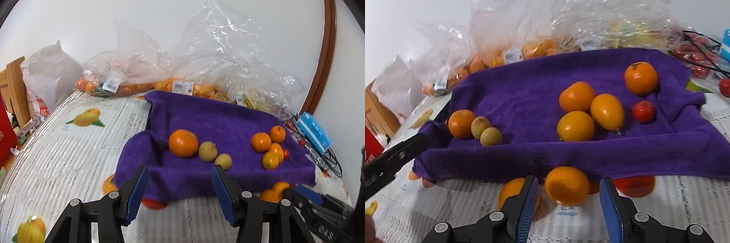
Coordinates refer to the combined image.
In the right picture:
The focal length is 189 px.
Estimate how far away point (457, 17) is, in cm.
40.3
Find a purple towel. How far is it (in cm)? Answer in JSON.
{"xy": [516, 108], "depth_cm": 25.6}
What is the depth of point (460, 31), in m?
0.270
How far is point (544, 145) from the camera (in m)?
0.147
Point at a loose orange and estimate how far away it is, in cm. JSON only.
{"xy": [567, 185], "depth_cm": 13.3}
